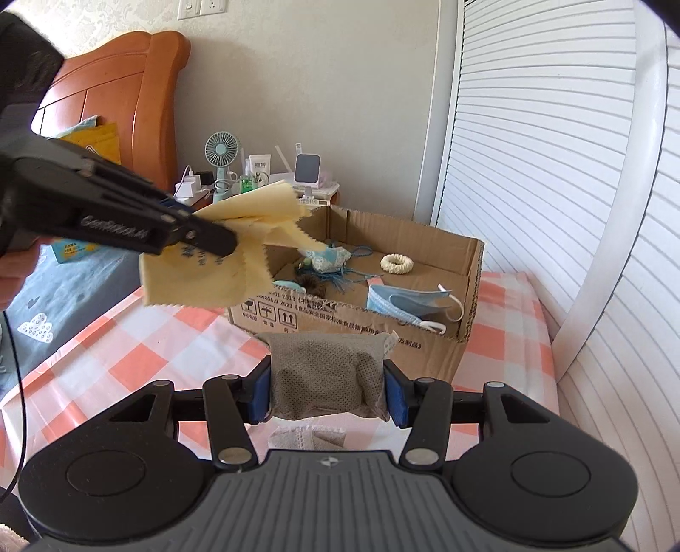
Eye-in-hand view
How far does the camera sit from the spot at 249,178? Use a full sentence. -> From the lens, the spot at 249,178 is about 32.4 in away.
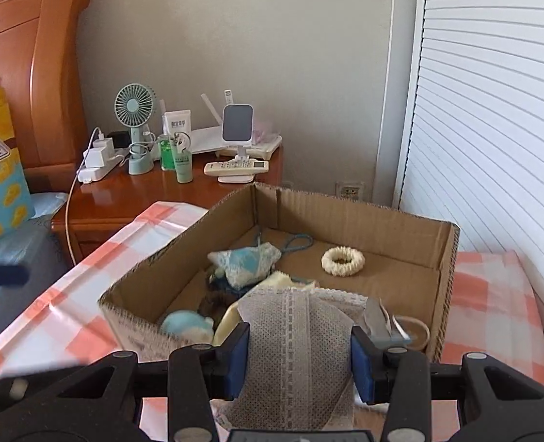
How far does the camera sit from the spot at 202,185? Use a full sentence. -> From the lens, the spot at 202,185 is about 29.5 in away.
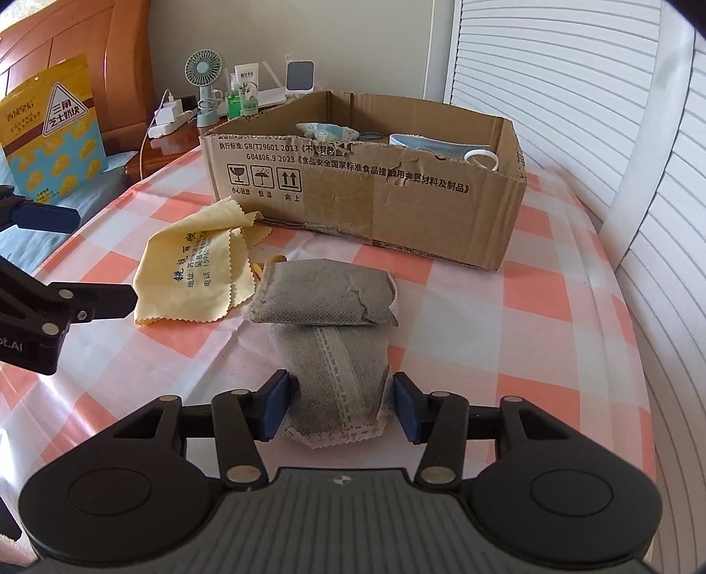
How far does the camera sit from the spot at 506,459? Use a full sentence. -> From the lens, the spot at 506,459 is about 2.2 in away.
